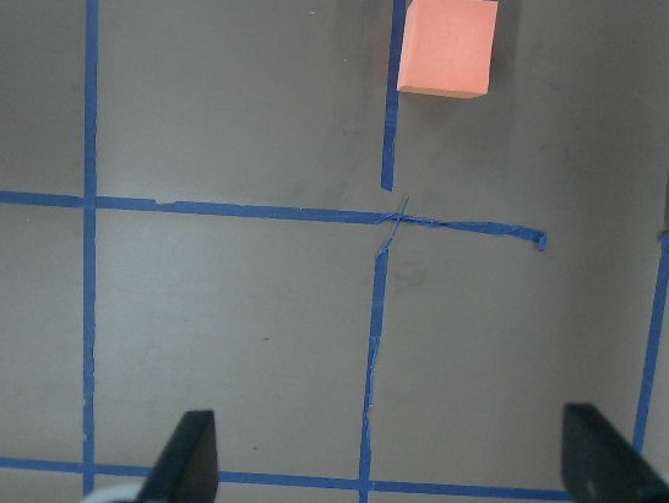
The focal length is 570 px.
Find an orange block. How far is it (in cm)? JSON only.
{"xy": [447, 34], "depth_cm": 39.5}
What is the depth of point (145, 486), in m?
0.113
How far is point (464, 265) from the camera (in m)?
0.475
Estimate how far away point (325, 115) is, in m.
0.459
